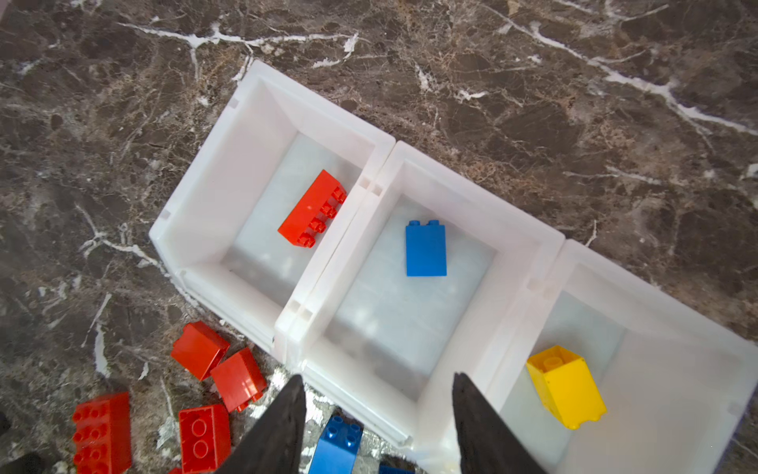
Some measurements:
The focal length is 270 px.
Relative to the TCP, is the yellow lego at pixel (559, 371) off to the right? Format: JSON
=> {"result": true}
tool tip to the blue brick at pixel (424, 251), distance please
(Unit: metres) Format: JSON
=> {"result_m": 0.131}
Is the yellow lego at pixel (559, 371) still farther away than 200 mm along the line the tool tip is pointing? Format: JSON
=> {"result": false}
